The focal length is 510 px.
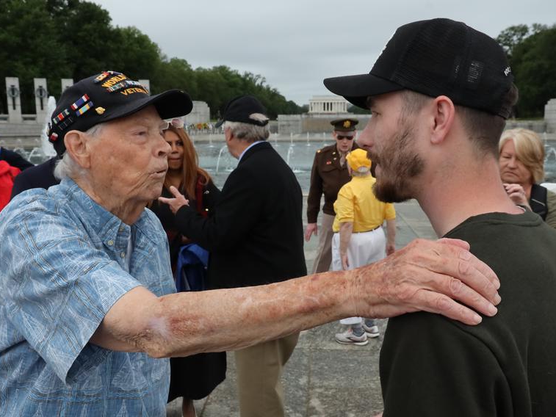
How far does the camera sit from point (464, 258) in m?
1.13

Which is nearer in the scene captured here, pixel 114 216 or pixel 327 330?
pixel 114 216

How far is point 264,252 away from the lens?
131 inches

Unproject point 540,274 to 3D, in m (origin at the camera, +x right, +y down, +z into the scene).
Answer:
(0.63, 0.16, 1.21)

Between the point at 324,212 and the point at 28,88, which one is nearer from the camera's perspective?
the point at 324,212

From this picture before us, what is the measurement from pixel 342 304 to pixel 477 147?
59 centimetres

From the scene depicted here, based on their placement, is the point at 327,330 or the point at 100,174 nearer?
the point at 100,174

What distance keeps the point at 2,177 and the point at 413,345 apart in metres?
6.09

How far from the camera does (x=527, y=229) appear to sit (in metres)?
1.30

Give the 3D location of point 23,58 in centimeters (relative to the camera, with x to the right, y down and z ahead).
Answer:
(-2902, -1715, 5815)

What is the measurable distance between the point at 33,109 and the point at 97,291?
65.6m

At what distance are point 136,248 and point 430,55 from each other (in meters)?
1.35

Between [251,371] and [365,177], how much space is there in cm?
268

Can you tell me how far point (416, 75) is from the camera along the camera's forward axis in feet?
4.56

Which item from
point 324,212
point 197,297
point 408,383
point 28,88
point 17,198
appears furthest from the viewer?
point 28,88

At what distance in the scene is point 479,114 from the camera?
1.41 metres

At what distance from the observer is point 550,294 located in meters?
1.21

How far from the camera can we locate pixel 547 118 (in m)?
52.6

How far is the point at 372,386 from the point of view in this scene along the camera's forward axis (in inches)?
164

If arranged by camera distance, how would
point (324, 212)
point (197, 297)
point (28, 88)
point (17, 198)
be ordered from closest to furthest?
1. point (197, 297)
2. point (17, 198)
3. point (324, 212)
4. point (28, 88)

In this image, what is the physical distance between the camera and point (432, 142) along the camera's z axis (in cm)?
142

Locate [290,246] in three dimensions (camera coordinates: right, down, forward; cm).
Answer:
(8, 25, 339)

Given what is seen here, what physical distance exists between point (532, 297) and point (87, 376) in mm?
1354
